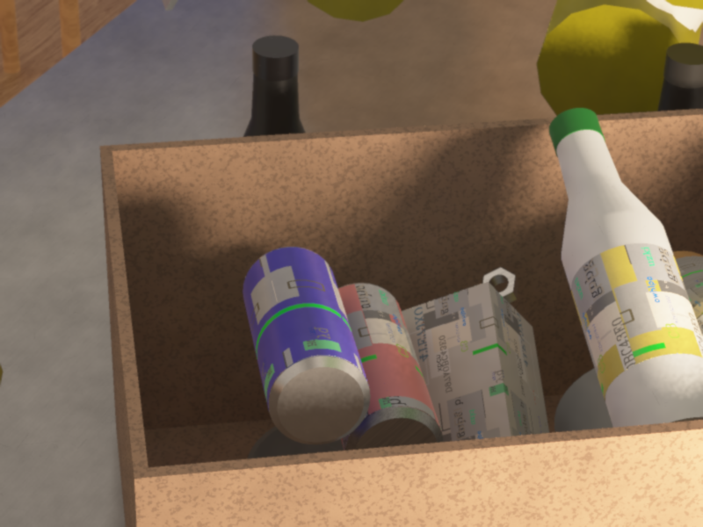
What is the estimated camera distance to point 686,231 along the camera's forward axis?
1.24 m

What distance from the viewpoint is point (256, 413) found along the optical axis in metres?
1.27

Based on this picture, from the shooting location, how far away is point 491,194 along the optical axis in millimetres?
1195

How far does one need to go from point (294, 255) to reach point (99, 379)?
28.6 centimetres

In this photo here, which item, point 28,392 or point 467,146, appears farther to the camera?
point 28,392

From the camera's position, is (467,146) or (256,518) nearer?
(256,518)

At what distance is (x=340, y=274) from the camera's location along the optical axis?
3.974ft

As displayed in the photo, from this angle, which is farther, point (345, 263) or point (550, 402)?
point (550, 402)

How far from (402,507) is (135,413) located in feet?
0.46

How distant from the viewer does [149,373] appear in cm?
123.2

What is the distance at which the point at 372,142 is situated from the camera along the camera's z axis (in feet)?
3.80

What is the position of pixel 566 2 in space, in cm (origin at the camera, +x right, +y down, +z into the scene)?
(14.8, -18.0, 131.4)

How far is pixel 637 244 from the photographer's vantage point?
104.0 cm

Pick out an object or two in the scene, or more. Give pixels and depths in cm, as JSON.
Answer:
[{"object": "can", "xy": [305, 347], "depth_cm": 97.8}]

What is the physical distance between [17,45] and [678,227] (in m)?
2.13

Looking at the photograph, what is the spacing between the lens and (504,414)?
3.530 feet

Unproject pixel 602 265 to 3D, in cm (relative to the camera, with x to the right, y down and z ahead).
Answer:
(13.7, 0.1, 103.7)

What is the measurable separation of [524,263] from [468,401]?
0.17 metres
